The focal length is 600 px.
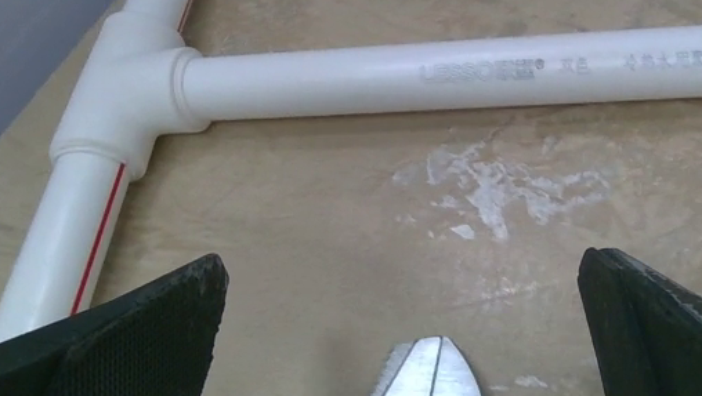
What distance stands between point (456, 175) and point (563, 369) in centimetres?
7.7

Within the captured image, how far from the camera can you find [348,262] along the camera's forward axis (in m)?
0.214

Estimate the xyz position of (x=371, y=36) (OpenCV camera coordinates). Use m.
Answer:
(0.009, -0.072, 0.262)

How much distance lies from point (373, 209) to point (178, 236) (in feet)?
0.250

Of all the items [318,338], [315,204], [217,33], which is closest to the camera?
[318,338]

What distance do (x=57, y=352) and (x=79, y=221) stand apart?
5.66 inches

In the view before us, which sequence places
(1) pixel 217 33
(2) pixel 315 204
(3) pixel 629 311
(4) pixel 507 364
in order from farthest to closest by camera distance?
1. (1) pixel 217 33
2. (2) pixel 315 204
3. (4) pixel 507 364
4. (3) pixel 629 311

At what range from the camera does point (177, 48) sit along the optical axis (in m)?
0.246

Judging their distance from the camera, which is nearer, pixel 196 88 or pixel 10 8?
pixel 196 88

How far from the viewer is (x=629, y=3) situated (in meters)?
0.232

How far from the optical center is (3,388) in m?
0.079

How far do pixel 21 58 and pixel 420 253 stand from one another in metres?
0.222

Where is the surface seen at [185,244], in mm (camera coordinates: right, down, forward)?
(-60, 17, 237)

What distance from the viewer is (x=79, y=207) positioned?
22.7 centimetres

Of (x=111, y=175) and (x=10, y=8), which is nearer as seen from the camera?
(x=111, y=175)

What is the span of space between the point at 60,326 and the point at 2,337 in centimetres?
12.1

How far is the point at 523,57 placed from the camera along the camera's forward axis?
0.653 ft

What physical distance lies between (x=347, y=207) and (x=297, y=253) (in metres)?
0.024

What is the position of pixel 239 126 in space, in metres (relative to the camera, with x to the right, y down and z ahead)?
(-0.045, -0.030, 0.258)

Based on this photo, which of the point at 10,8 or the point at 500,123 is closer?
the point at 500,123

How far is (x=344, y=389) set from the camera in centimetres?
19.4

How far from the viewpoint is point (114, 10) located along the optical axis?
0.321 m

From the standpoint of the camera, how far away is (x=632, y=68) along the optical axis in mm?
188
